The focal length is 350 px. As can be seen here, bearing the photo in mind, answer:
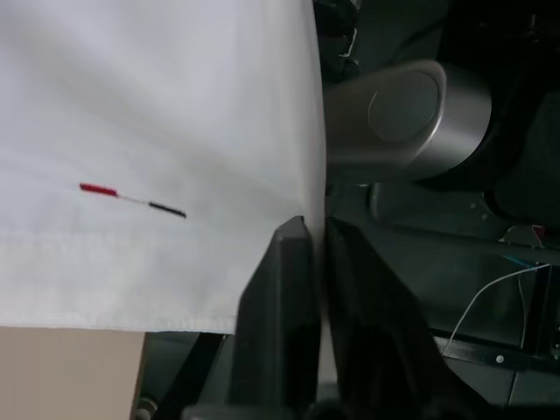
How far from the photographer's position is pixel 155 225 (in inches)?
4.47

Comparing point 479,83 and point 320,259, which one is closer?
point 320,259

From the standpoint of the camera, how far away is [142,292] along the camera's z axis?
0.111 m

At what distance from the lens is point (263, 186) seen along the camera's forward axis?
4.02 inches

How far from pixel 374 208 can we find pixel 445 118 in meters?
0.560

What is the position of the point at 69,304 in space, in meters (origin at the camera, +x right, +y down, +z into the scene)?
(-0.071, 0.032, 0.115)

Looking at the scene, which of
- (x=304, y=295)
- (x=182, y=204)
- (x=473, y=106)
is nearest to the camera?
(x=304, y=295)

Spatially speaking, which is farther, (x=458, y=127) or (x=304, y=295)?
(x=458, y=127)

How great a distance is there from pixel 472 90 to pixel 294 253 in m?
0.240

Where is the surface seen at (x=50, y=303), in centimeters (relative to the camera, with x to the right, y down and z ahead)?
(-7.8, 3.2, 11.6)

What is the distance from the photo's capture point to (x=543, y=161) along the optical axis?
25.6 centimetres

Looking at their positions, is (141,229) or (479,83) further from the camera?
(479,83)

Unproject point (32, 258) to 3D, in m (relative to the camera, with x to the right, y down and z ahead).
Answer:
(-0.084, 0.016, 0.116)

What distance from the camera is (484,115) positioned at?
24.6 cm

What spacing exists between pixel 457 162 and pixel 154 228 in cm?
23.7

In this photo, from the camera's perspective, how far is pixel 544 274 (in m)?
0.795

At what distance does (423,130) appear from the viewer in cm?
25.3

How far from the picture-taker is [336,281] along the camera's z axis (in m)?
0.072

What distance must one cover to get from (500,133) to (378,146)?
0.306ft

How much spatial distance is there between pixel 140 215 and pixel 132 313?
0.032 metres

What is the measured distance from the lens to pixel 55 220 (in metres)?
0.118

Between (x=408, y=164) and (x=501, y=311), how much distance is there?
754mm

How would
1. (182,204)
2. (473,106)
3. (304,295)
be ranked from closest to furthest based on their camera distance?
(304,295) → (182,204) → (473,106)
